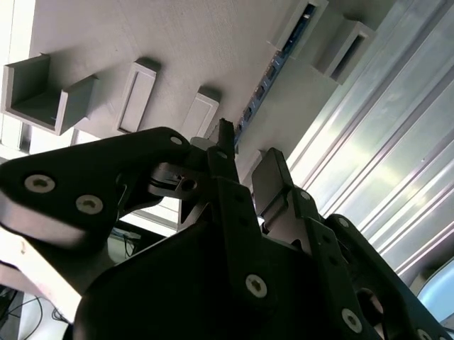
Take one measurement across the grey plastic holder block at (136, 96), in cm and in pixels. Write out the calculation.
True span ~ 1.8 cm
Endpoints: (123, 92), (148, 100)
Span in pixels = sqrt((148 - 123)**2 + (100 - 92)**2) = 26 px
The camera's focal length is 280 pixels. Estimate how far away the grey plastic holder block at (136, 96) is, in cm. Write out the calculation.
Distance = focal length * true span / span in pixels = 280 * 1.8 / 26 = 19.4 cm
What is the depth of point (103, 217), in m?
0.069
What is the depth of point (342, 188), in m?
0.257
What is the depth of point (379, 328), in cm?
8.9
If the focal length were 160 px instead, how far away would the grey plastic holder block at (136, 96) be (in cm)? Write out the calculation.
Distance = focal length * true span / span in pixels = 160 * 1.8 / 26 = 11.1 cm
